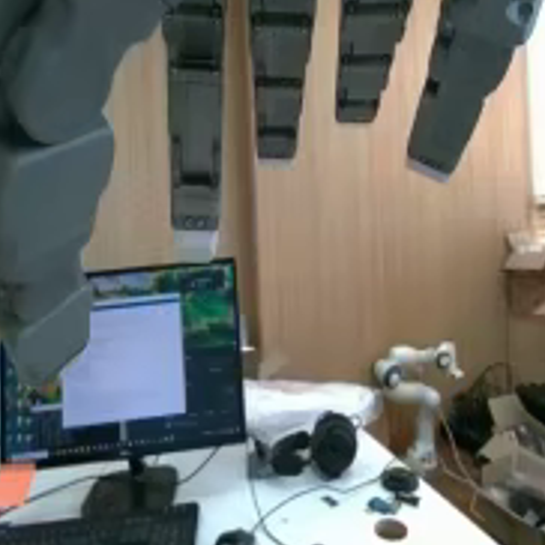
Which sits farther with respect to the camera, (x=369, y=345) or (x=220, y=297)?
(x=369, y=345)

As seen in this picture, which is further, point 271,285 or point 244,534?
point 271,285

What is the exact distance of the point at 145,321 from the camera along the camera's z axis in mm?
949

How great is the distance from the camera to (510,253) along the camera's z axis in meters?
3.276

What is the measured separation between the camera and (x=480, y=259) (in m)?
3.194

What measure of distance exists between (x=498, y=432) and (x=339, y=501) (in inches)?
81.77

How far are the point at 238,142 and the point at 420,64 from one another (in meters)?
1.468

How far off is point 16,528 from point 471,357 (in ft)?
10.142

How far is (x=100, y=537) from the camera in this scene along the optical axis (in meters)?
0.787

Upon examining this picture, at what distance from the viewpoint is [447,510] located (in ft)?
2.712

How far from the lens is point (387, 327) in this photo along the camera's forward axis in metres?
2.889

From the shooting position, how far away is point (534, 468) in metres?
2.032

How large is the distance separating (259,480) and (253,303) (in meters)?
1.769

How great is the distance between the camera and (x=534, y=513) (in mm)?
1943

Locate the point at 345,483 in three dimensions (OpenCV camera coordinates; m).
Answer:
(0.166, 0.362, 0.941)

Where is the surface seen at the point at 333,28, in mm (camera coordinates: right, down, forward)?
(419, -1262, 2799)

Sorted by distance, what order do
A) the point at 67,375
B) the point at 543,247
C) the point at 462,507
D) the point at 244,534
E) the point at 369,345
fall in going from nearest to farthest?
the point at 244,534 < the point at 67,375 < the point at 462,507 < the point at 369,345 < the point at 543,247

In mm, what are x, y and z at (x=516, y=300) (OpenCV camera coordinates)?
(1901, 167, 3232)

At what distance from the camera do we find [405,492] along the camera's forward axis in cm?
88.7

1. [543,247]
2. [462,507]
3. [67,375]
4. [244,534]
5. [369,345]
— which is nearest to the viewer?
[244,534]

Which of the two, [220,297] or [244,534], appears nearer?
[244,534]

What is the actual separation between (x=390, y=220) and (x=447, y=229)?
50.6 centimetres

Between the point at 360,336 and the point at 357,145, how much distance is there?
99.0 centimetres
